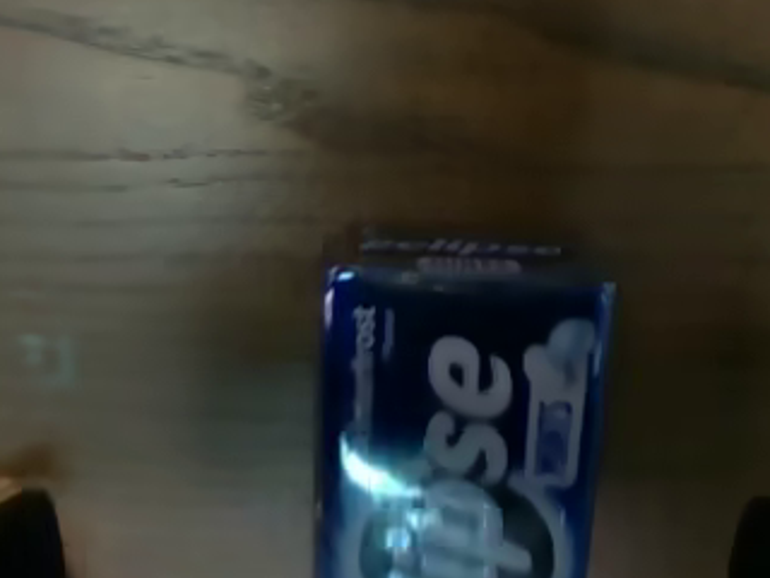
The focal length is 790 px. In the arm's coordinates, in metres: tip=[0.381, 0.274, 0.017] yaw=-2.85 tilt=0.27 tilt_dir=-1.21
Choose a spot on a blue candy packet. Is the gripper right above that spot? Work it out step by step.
Blue candy packet: pixel (458, 453)
Going straight down, the gripper lands at: (404, 485)
Error right in the picture: about 0.007 m
Error up in the picture: about 0.004 m
Picture right, in the arm's axes = (cos(yaw), sin(yaw)) = (cos(-2.85), sin(-2.85)) = (-0.958, -0.287)
Picture up, in the arm's axes = (-sin(yaw), cos(yaw)) = (0.287, -0.958)
Move = error right * picture right + error up * picture up = 0.007 * (-0.958, -0.287) + 0.004 * (0.287, -0.958) = (-0.006, -0.006) m
Goal = tip + move = (0.381, 0.274) + (-0.006, -0.006) = (0.375, 0.268) m
Distance to move = sqrt((-0.006)^2 + (-0.006)^2) = 0.008 m
Lined up (within 0.02 m)? 0.008 < 0.02, so yes
